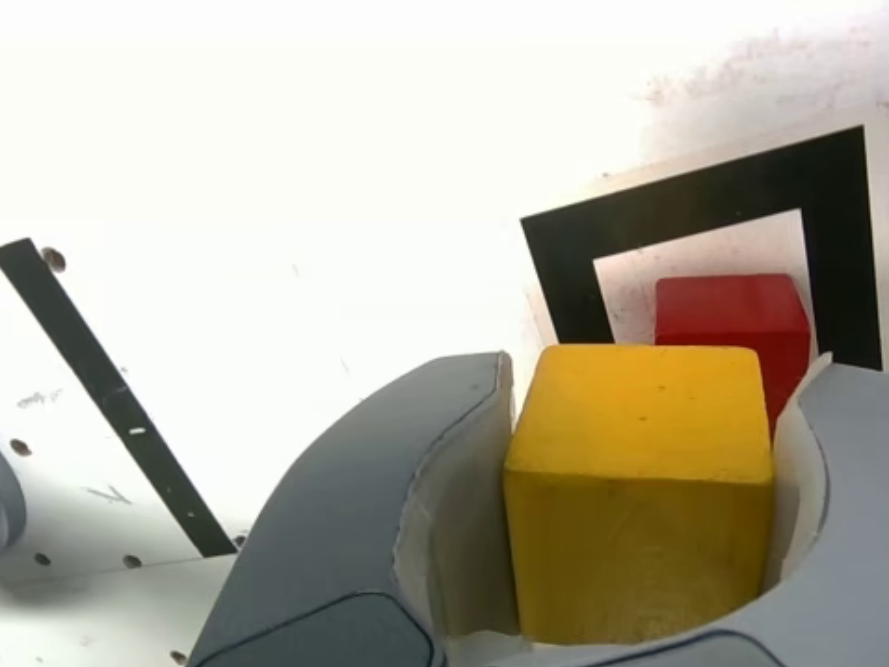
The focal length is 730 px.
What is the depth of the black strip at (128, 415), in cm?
28.9
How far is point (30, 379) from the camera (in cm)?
29.0
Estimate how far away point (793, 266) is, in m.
0.215
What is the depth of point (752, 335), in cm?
18.8
